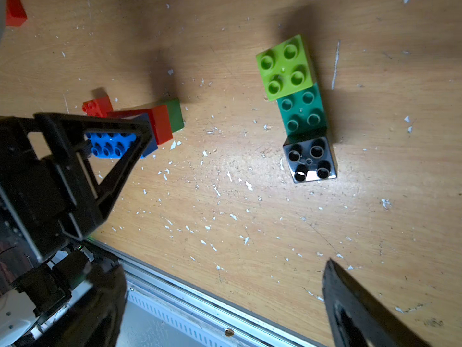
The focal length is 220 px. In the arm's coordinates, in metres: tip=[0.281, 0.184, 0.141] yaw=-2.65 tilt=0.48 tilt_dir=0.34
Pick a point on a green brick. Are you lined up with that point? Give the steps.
Green brick: at (285, 66)
Spot straight below the gripper: (286, 156)
Error right in the image ≈ -0.001 m
Error up in the image ≈ 0.077 m
Image right, in the arm's axes = (cos(yaw), sin(yaw)) = (cos(-2.65), sin(-2.65)) = (-0.882, -0.472)
Image up, in the arm's axes = (-sin(yaw), cos(yaw)) = (0.472, -0.882)
Move = error right × image right + error up × image up = -0.001 × (-0.882, -0.472) + 0.077 × (0.472, -0.882) = (0.037, -0.067) m
Goal = tip + move = (0.281, 0.184) + (0.037, -0.067) = (0.318, 0.117) m
Length of the move = √(0.037² + (-0.067)²) = 0.077 m
Lined up (within 0.02 m)? 0.077 ≥ 0.02, so no
